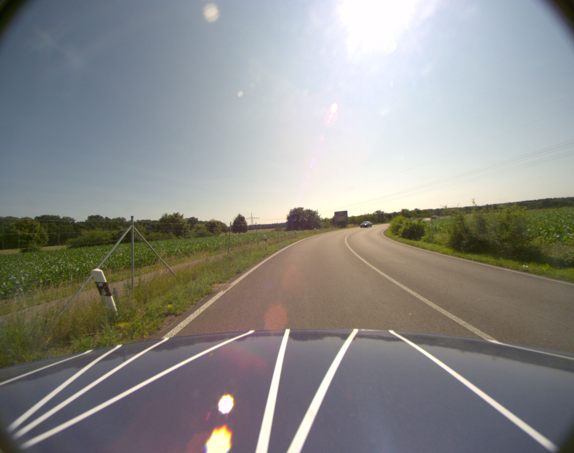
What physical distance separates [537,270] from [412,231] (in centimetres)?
1202

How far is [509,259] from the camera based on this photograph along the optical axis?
8.27 metres

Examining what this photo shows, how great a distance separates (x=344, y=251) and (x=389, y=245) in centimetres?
497

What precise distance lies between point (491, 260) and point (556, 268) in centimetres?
178

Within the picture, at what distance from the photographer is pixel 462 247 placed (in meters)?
10.9

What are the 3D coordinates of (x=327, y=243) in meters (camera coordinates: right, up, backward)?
(3.33, -1.27, -17.09)

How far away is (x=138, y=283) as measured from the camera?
4.56 meters

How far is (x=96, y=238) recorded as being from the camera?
39.0m

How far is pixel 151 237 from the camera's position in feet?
146

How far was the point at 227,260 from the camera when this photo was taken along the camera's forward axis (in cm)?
874

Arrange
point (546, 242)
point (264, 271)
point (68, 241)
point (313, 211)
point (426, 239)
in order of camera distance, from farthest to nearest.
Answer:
point (313, 211) → point (68, 241) → point (426, 239) → point (546, 242) → point (264, 271)

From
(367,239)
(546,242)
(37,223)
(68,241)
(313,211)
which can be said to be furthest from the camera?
(313,211)

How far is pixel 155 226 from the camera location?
2350 inches

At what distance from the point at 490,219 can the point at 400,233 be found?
44.4ft

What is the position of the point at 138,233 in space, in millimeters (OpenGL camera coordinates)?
(-33774, -1068, -45548)

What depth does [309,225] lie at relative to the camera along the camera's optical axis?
77.5 meters

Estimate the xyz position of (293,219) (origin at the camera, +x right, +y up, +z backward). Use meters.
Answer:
(2.02, 3.22, -73.80)

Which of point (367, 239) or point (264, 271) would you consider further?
point (367, 239)

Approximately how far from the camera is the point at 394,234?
25.1 meters

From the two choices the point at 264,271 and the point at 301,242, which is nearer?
the point at 264,271

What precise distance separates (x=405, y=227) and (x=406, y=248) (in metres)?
7.15

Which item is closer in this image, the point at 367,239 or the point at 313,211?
the point at 367,239

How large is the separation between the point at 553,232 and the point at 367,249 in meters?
9.57
